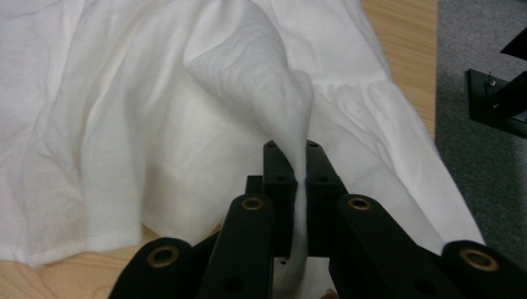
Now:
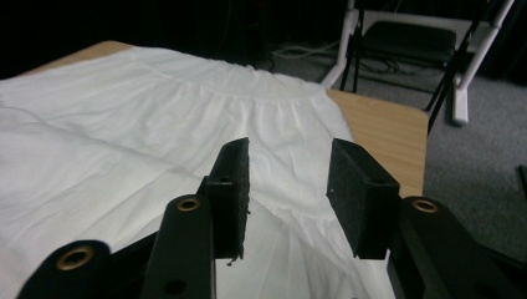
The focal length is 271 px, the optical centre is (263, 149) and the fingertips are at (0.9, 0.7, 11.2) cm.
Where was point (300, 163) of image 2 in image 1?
[285, 14]
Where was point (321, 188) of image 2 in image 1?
[320, 46]
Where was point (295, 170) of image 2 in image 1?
[279, 21]
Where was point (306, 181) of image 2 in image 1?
[297, 34]
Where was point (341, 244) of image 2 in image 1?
[355, 112]
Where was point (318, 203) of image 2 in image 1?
[319, 66]
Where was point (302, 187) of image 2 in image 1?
[294, 44]
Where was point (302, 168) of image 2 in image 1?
[291, 21]
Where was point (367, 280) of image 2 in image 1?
[393, 159]
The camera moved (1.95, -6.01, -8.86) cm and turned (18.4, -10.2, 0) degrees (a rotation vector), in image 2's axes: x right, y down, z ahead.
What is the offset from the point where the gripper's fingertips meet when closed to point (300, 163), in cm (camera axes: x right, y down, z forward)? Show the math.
Same point in image 1: (285, 14)
Lens distortion: small
With the camera's turn undone = (285, 14) rotated by (-18.4, 10.2, 0) degrees = (331, 108)
Parallax in y = 108 - 163 = -55 px
Pixels from centre = 108 - 149 = -41 px
Depth = (focal length * move down - pixels from centre * move ahead) / parallax = (271 * (-6.01) - (-41) * (-8.86)) / (-55) = (-1628.71 - 363.26) / (-55) = -1991.97 / (-55) = 36.2 cm
Right of the camera = (x - centre x) * depth / focal length = (300 - 263) * 36.2 / 271 = 4.9 cm
Down from the camera = (y - centre y) * depth / focal length = (163 - 149) * 36.2 / 271 = 1.9 cm
From the fingertips = (right, down, depth) - fingertips = (4.9, 1.9, 36.2) - (0.9, 0.7, 11.2) = (4.0, 1.2, 25.0) cm
Would closing now pinch that exact spot? no
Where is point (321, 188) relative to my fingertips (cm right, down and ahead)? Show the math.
Same point in image 1: (320, 46)
Lens distortion: small
With the camera's turn undone = (320, 46) rotated by (-18.4, 10.2, 0) degrees = (368, 135)
Parallax in y = 135 - 188 = -53 px
Pixels from centre = 135 - 149 = -14 px
Depth = (focal length * move down - pixels from centre * move ahead) / parallax = (271 * (-6.01) - (-14) * (-8.86)) / (-53) = (-1628.71 - 124.04) / (-53) = -1752.75 / (-53) = 33.1 cm
Right of the camera = (x - centre x) * depth / focal length = (321 - 263) * 33.1 / 271 = 7.1 cm
Down from the camera = (y - centre y) * depth / focal length = (188 - 149) * 33.1 / 271 = 4.8 cm
From the fingertips = (right, down, depth) - fingertips = (7.1, 4.8, 33.1) - (0.9, 0.7, 11.2) = (6.2, 4.1, 21.9) cm
Would closing now pinch that exact spot? no
